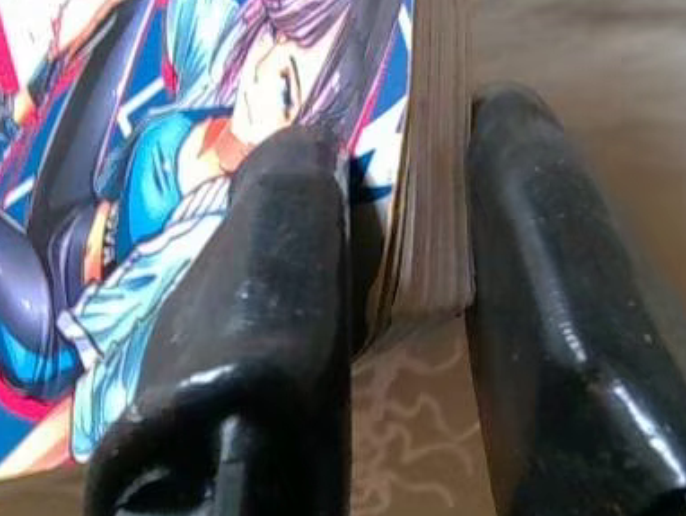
Q: nearer the camera? pixel (354, 126) or pixel (604, 31)
A: Pixel (354, 126).
Q: nearer the camera? pixel (76, 243) or pixel (9, 20)
A: Pixel (76, 243).
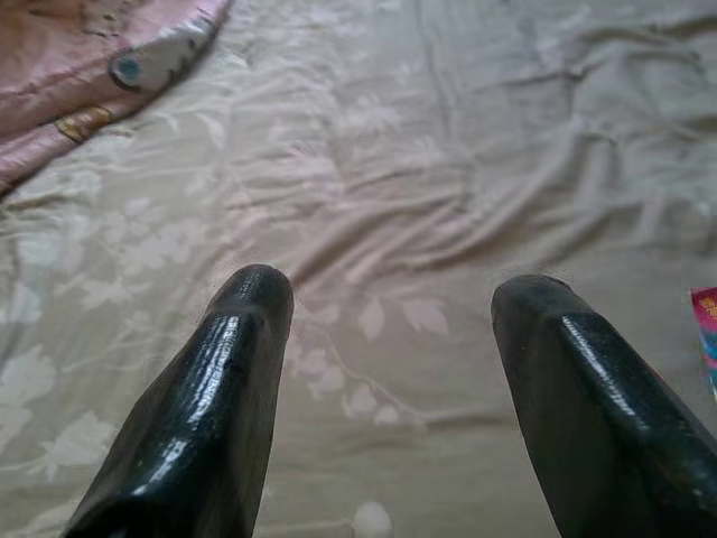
Q: nearer the camera? pixel (214, 36) or pixel (417, 247)
A: Pixel (417, 247).
Q: nearer the camera? pixel (466, 75) or pixel (62, 31)
A: Pixel (466, 75).
